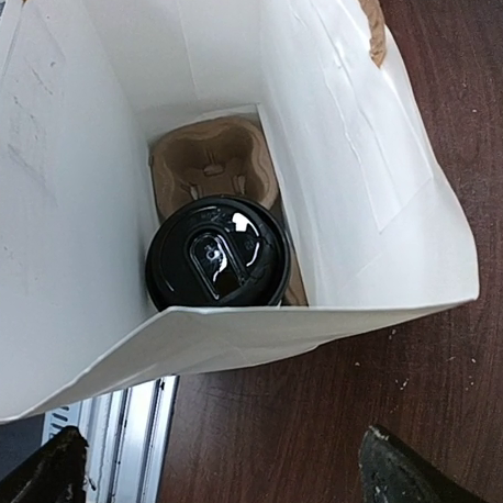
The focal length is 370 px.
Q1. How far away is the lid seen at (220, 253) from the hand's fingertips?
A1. 13.1 centimetres.

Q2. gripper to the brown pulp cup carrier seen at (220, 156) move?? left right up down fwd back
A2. 0.0 centimetres left, 3.2 centimetres up, 29.5 centimetres forward.

